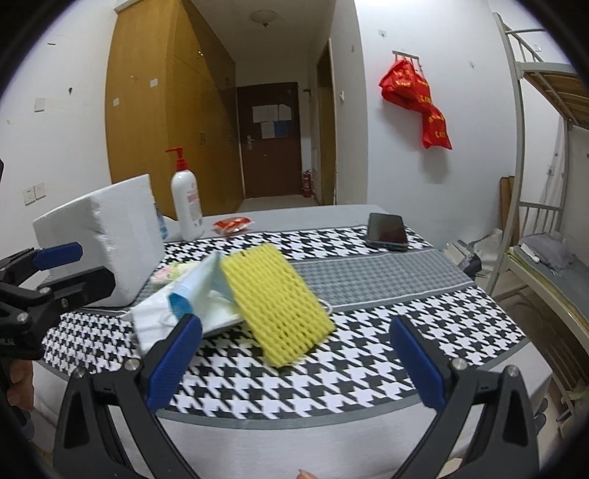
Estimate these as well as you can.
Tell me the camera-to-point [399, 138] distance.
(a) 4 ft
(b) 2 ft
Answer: a
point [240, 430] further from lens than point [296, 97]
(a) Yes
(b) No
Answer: b
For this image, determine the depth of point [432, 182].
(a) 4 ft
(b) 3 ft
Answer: a
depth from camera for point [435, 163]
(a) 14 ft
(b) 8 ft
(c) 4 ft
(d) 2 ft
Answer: c
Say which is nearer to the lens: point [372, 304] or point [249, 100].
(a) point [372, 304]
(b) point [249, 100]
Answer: a
